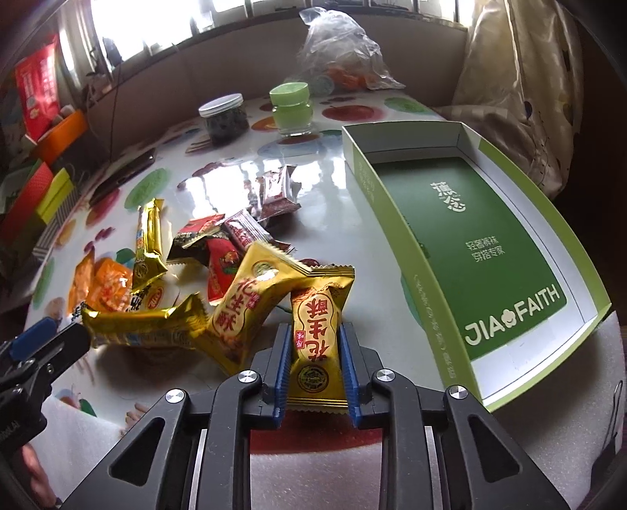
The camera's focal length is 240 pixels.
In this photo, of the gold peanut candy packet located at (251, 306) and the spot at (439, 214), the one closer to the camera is the gold peanut candy packet located at (251, 306).
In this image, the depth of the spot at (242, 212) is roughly seventeen centimetres.
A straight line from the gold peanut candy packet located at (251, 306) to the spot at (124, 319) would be eight centimetres long.
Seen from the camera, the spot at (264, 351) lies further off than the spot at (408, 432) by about five centimetres.
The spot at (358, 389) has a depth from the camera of seven centimetres.
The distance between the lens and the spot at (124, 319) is eleven centimetres.
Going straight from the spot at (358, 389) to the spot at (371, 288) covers eight centimetres.
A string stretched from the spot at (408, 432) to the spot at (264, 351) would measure seven centimetres.
